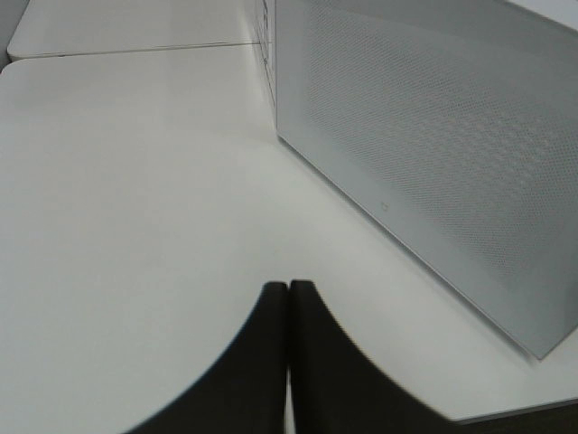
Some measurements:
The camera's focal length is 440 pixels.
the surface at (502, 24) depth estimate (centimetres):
25.4
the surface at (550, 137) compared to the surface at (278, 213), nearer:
surface at (550, 137)
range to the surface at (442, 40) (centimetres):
29.0
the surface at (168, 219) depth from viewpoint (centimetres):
45.8
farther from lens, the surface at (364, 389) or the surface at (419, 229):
surface at (419, 229)
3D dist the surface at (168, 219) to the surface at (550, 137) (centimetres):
34.2
